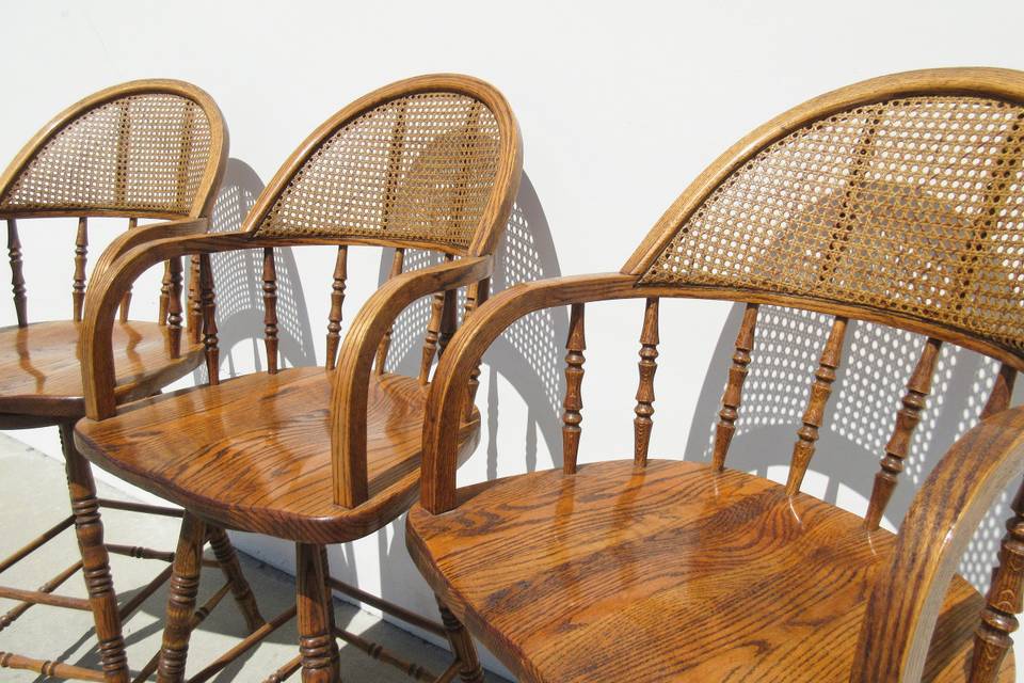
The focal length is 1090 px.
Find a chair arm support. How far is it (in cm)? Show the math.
Pixel: (363, 365)
Edge pixels: (335, 502), (431, 267)
Size in the image = √((431 − 335)² + (502 − 267)²) = 254 px
Physical size ≈ 24.0 cm
Depth = focal length × physical size ÷ size in the image = 1090 × 24.0 ÷ 254 = 103.0 cm
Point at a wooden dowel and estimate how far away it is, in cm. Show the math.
Pixel: (902, 433)
Edge pixels: (868, 527), (934, 339)
Size in the image = √((934 − 868)² + (527 − 339)²) = 199 px
Physical size ≈ 19.3 cm
Depth = focal length × physical size ÷ size in the image = 1090 × 19.3 ÷ 199 = 105.7 cm
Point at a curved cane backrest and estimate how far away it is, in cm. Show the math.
Pixel: (399, 171)
Edge pixels: (245, 222), (516, 137)
Size in the image = √((516 − 245)² + (222 − 137)²) = 284 px
Physical size ≈ 37.1 cm
Depth = focal length × physical size ÷ size in the image = 1090 × 37.1 ÷ 284 = 142.4 cm
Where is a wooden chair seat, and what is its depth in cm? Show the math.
Pixel: (267, 450)
Edge pixels: (81, 444), (468, 447)
Size in the image = √((468 − 81)² + (447 − 444)²) = 387 px
Physical size ≈ 41.4 cm
Depth = focal length × physical size ÷ size in the image = 1090 × 41.4 ÷ 387 = 116.6 cm
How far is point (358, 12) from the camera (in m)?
1.545
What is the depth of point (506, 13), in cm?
139.8
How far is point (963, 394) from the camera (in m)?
1.171
